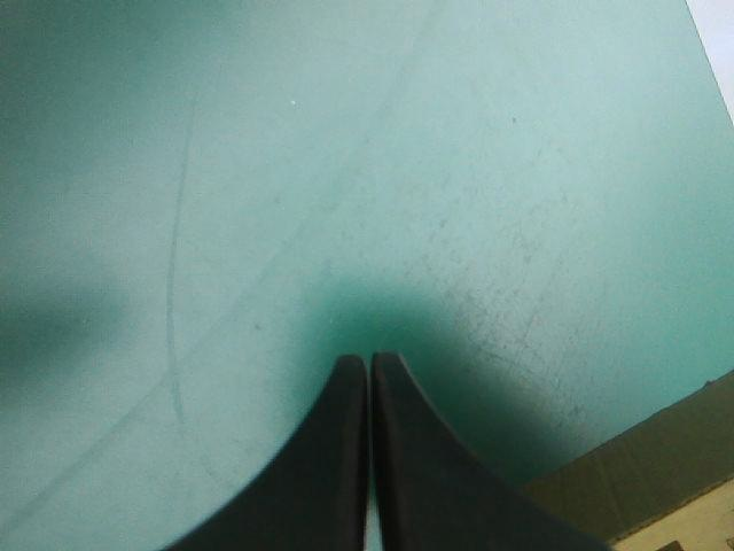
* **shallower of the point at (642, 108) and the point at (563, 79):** The point at (563, 79).
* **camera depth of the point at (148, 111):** 198 mm.
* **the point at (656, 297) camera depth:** 433 mm.
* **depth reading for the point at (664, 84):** 443 mm.
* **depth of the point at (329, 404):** 94 mm.
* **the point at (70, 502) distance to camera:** 183 mm.
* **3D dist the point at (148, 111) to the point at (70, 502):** 131 mm.
